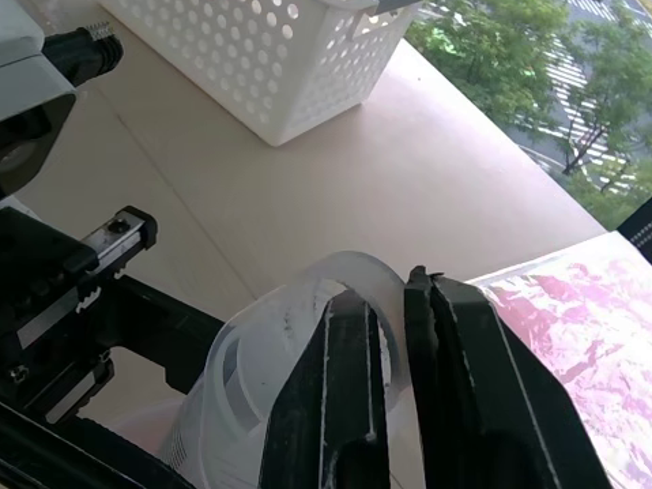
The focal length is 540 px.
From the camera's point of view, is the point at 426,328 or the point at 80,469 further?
the point at 80,469

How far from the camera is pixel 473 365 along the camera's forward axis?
6.8 cm

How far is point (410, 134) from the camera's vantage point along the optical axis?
50.8 centimetres

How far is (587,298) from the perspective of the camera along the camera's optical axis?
0.427 m

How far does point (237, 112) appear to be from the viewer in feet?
1.388

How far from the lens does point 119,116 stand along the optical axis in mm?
381

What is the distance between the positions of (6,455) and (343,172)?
0.349 metres

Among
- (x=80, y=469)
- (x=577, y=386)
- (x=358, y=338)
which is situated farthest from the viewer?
(x=577, y=386)

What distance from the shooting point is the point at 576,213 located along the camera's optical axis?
54.5 cm

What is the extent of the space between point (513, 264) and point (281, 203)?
20.3 cm

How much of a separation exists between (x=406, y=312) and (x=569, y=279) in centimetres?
39.6

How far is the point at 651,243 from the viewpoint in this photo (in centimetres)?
76.1

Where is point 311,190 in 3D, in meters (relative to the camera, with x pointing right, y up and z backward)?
(-0.011, 0.041, -0.409)

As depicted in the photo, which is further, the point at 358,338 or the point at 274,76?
the point at 274,76

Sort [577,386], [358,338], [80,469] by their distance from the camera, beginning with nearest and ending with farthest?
[358,338] < [80,469] < [577,386]

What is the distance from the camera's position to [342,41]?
0.392 m

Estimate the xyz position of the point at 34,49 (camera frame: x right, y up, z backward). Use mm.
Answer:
(-56, 38, -106)

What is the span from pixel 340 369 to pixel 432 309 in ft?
0.074

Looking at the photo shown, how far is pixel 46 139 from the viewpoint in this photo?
127mm

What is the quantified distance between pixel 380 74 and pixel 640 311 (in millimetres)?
311

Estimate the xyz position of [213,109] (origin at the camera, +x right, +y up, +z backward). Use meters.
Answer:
(-0.088, 0.105, -0.425)

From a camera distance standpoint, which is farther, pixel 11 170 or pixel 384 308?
pixel 11 170

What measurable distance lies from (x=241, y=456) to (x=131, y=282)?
2.80 inches
